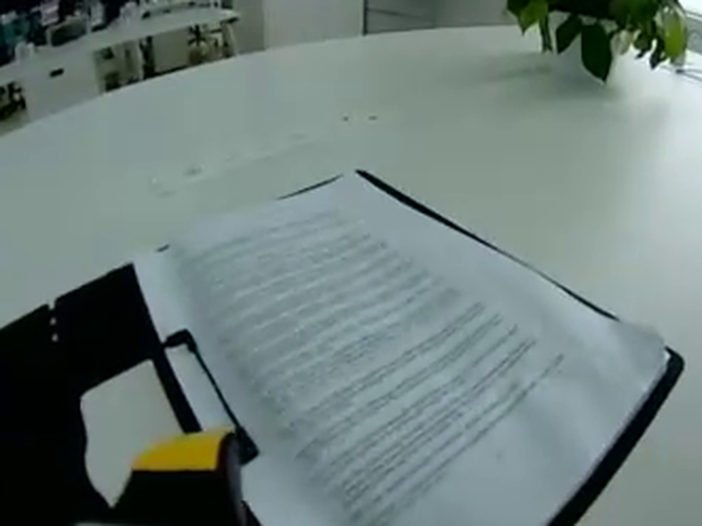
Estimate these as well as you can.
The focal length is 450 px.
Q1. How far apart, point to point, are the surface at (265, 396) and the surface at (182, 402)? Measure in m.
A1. 0.048 m

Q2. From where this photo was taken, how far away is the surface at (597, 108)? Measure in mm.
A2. 556 mm

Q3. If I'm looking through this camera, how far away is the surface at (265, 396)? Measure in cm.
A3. 21.3 cm

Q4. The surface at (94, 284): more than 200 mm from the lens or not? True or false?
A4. true

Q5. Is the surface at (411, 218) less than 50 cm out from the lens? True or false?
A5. true

